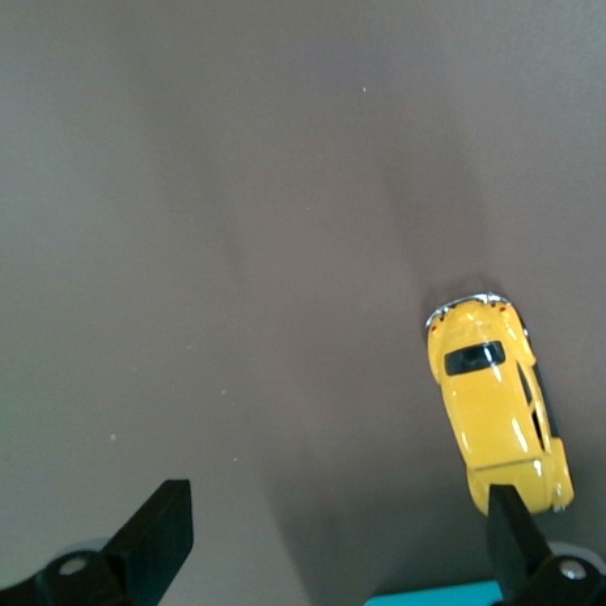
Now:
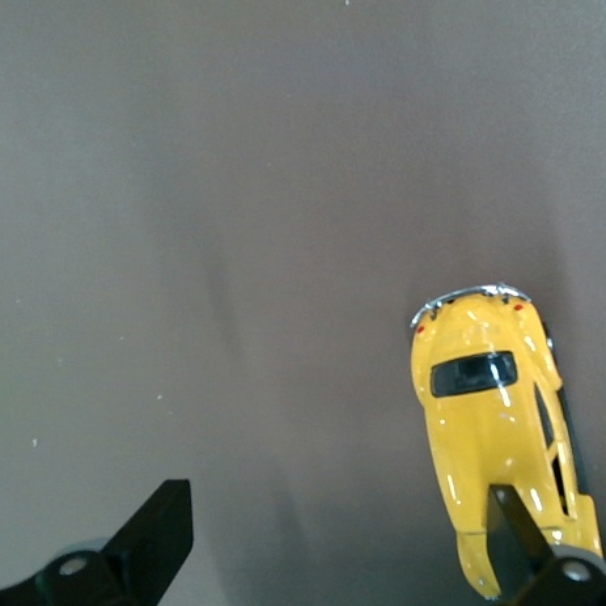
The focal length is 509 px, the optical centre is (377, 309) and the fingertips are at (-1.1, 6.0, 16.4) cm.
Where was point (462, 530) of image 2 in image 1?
[472, 468]
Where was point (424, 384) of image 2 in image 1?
[439, 367]
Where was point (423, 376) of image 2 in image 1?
[438, 362]
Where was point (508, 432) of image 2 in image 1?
[500, 397]
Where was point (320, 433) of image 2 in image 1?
[357, 407]
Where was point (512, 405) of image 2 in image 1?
[502, 378]
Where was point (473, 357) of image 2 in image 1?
[472, 347]
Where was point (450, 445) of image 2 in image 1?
[461, 410]
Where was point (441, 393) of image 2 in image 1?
[452, 373]
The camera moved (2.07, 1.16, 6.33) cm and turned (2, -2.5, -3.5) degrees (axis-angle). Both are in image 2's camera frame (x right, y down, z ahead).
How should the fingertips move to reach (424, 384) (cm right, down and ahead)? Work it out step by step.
In image 1: (439, 367)
Lens distortion: small
Corrected for the turn = (439, 367) rotated by (-2, 2.5, 3.5) degrees = (458, 390)
Disparity in x = 458 - 424 = 34 px
Pixels from centre = 458 - 377 = 81 px
Depth = (focal length * move right - pixels from centre * move ahead) / disparity = (509 * 2.07 - 81 * 6.33) / 34 = (1053.63 - 512.73) / 34 = 540.9 / 34 = 15.9 cm
Right of the camera = (x - centre x) * depth / focal length = (424 - 377) * 15.9 / 509 = 1.5 cm
Down from the camera = (y - centre y) * depth / focal length = (384 - 309) * 15.9 / 509 = 2.3 cm
Offset = (right, down, depth) - fingertips = (1.5, 2.3, 15.9) - (-1.1, 6.0, 16.4) = (2.6, -3.7, -0.5) cm
Between the fingers? no
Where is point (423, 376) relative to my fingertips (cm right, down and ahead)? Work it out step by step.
In image 1: (438, 362)
Lens distortion: small
Corrected for the turn = (438, 362) rotated by (-2, 2.5, 3.5) degrees = (457, 385)
Disparity in x = 457 - 423 = 34 px
Pixels from centre = 457 - 377 = 80 px
Depth = (focal length * move right - pixels from centre * move ahead) / disparity = (509 * 2.07 - 80 * 6.33) / 34 = (1053.63 - 506.4) / 34 = 547.23 / 34 = 16.1 cm
Right of the camera = (x - centre x) * depth / focal length = (423 - 377) * 16.1 / 509 = 1.5 cm
Down from the camera = (y - centre y) * depth / focal length = (376 - 309) * 16.1 / 509 = 2.1 cm
Offset = (right, down, depth) - fingertips = (1.5, 2.1, 16.1) - (-1.1, 6.0, 16.4) = (2.6, -3.9, -0.3) cm
Between the fingers? no
